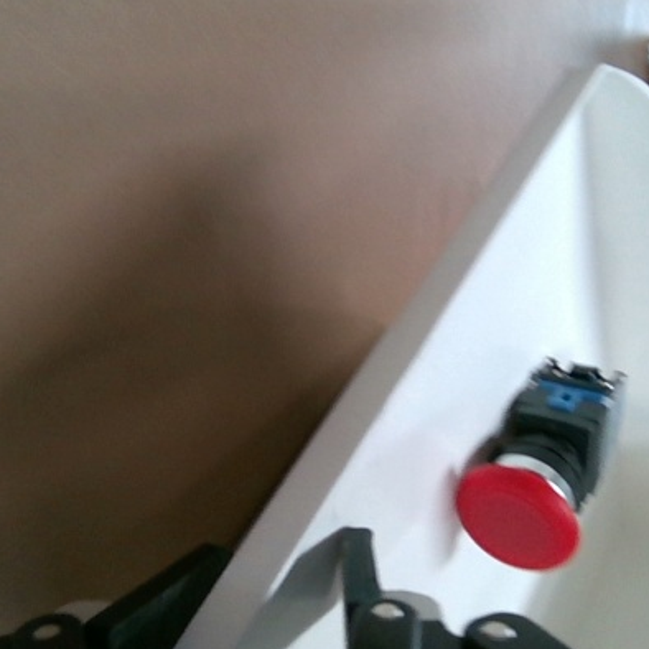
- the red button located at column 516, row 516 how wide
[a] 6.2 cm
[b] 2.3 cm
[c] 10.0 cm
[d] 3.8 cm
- d
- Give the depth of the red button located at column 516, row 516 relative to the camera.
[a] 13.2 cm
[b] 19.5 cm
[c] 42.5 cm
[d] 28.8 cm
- b
